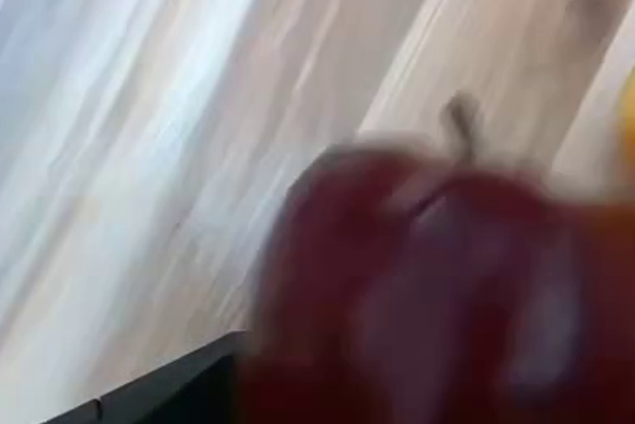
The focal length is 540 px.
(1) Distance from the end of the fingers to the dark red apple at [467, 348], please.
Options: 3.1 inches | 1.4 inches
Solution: 1.4 inches
